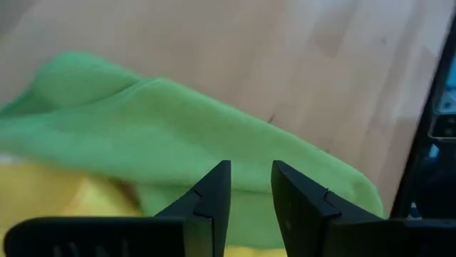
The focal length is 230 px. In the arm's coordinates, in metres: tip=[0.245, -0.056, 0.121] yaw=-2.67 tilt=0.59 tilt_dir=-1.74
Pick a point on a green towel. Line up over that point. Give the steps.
Green towel: pixel (178, 143)
Going straight down, the gripper lands at: (197, 164)
Error right in the image ≈ -0.017 m
Error up in the image ≈ 0.019 m
Image right, in the arm's axes = (cos(yaw), sin(yaw)) = (cos(-2.67), sin(-2.67)) = (-0.891, -0.454)
Image up, in the arm's axes = (-sin(yaw), cos(yaw)) = (0.454, -0.891)
Move = error right · image right + error up · image up = -0.017 · (-0.891, -0.454) + 0.019 · (0.454, -0.891) = (0.024, -0.009) m
Target = tip + move = (0.245, -0.056) + (0.024, -0.009) = (0.269, -0.065) m
Distance to move = √(0.024² + (-0.009)²) = 0.026 m
Lined up before the move (within 0.02 m)? 0.026 ≥ 0.02, so no
